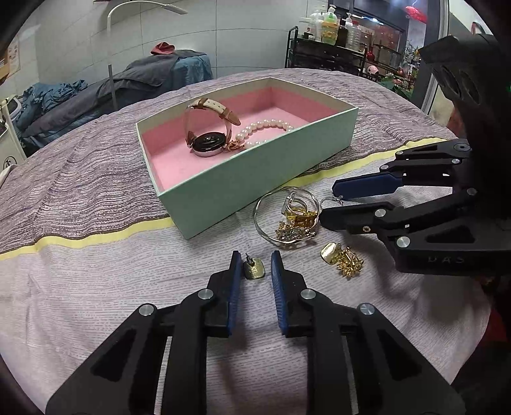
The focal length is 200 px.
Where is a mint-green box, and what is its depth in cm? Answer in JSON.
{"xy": [255, 178], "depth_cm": 14.0}
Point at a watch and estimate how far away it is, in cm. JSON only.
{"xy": [208, 145], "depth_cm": 20.3}
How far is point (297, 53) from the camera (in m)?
0.673
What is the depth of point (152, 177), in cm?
11.2
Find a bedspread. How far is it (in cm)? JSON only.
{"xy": [95, 287], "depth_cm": 10.1}
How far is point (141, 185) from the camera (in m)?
0.178
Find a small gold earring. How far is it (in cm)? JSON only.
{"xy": [254, 271], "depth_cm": 11.9}
